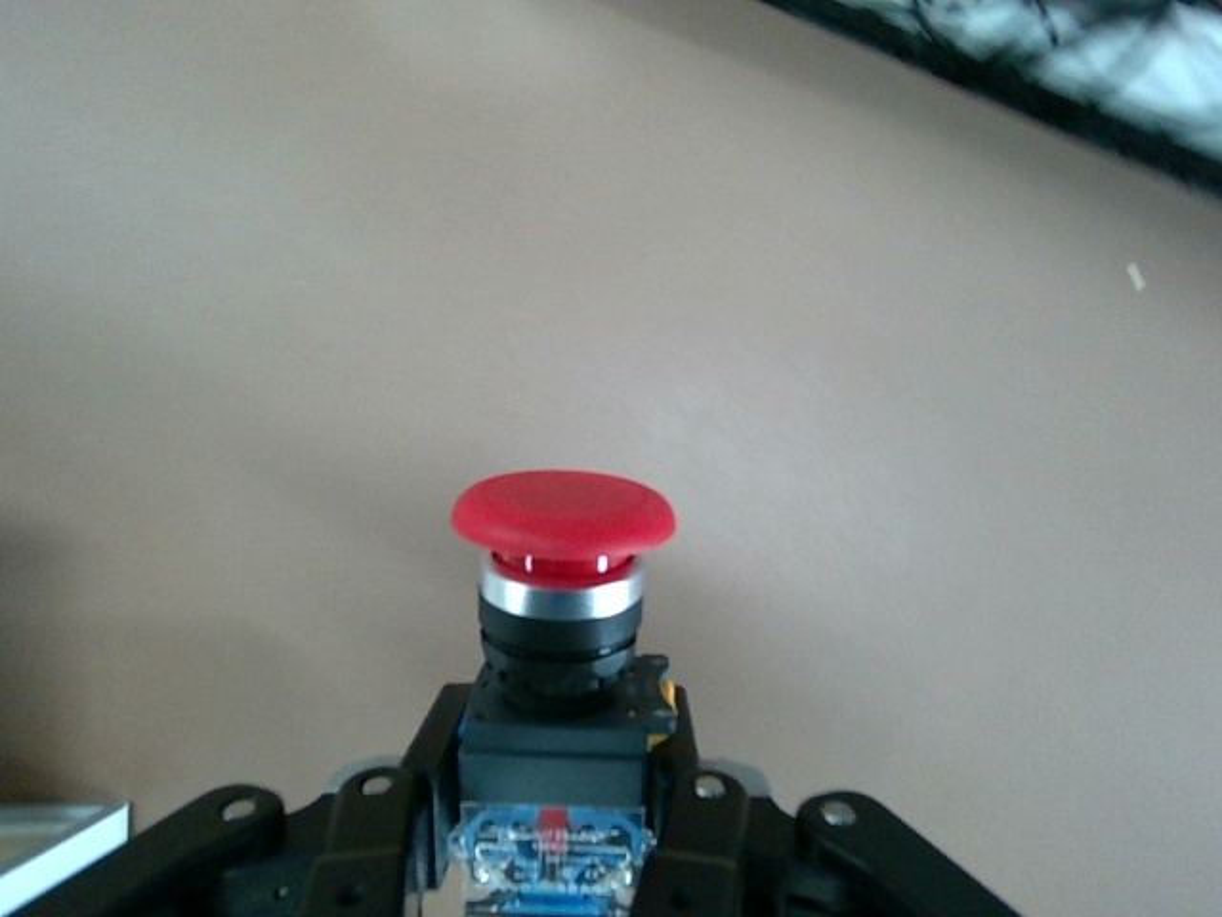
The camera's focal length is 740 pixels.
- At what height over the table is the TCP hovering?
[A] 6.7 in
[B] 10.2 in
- B
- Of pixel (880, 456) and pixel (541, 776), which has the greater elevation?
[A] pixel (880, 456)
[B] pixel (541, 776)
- B
